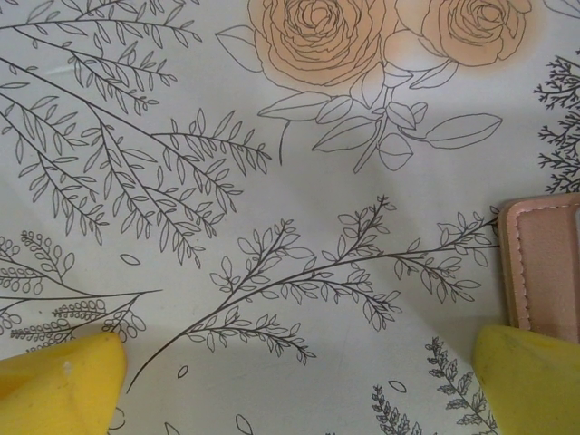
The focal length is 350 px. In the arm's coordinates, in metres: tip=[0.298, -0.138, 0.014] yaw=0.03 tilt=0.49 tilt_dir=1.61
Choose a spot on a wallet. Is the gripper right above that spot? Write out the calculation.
Wallet: at (538, 227)
Going straight down, the gripper lands at: (299, 345)
Gap right in the image ≈ 0.062 m
Gap up in the image ≈ 0.031 m
Image right, in the arm's axes = (cos(yaw), sin(yaw)) = (cos(0.03), sin(0.03)) = (1.000, 0.030)
Image up, in the arm's axes = (-sin(yaw), cos(yaw)) = (-0.030, 1.000)
Move = gap right · image right + gap up · image up = 0.062 · (1.000, 0.030) + 0.031 · (-0.030, 1.000) = (0.061, 0.033) m
Goal = tip + move = (0.298, -0.138) + (0.061, 0.033) = (0.359, -0.105) m
Distance to move = √(0.061² + 0.033²) = 0.069 m
Lined up (within 0.02 m)? 0.069 ≥ 0.02, so no
